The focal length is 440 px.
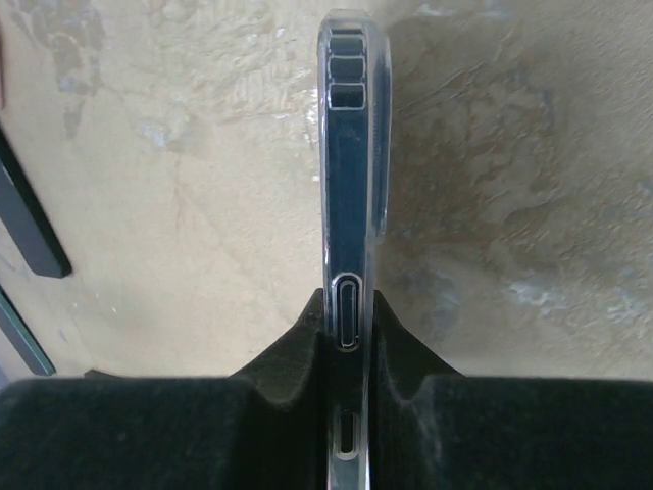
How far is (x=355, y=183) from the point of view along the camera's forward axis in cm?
8.3

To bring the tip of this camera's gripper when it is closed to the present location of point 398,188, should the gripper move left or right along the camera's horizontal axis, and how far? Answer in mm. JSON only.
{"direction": "right", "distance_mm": 18}

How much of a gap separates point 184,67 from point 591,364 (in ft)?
0.655

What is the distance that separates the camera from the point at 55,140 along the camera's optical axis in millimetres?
292

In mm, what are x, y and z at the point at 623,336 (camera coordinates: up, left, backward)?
(-29, -95, -134)

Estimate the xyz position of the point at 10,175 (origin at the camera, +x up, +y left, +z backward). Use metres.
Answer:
(0.051, 0.231, -0.337)

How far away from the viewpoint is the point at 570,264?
0.135 m

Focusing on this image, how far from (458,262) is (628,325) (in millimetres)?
57

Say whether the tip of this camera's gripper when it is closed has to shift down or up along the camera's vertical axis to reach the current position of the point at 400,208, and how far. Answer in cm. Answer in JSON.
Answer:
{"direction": "up", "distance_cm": 3.1}

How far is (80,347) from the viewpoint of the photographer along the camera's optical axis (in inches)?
17.52

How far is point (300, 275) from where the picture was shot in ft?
0.692

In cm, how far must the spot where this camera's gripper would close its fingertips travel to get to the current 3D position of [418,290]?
3.8

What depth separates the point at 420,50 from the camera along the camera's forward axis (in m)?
0.135

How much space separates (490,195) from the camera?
141 mm

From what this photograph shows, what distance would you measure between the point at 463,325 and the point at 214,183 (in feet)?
0.436

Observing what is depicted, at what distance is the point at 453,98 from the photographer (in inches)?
5.32

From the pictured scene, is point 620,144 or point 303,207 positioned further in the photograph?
point 303,207

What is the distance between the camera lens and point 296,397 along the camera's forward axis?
0.062m

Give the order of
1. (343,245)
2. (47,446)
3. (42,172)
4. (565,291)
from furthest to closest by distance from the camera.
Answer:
(42,172) > (565,291) > (343,245) > (47,446)

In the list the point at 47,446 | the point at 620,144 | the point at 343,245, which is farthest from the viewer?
the point at 620,144

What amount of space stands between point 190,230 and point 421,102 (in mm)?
154

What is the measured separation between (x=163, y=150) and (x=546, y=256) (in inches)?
7.35

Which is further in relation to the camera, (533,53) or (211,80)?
(211,80)

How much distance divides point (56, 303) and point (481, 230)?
0.418m

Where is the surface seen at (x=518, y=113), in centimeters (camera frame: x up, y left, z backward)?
(3.8, -5.6, -12.6)

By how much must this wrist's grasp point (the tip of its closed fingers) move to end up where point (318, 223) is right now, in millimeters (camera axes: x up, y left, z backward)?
(27, 11, -41)

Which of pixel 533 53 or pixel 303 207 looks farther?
pixel 303 207
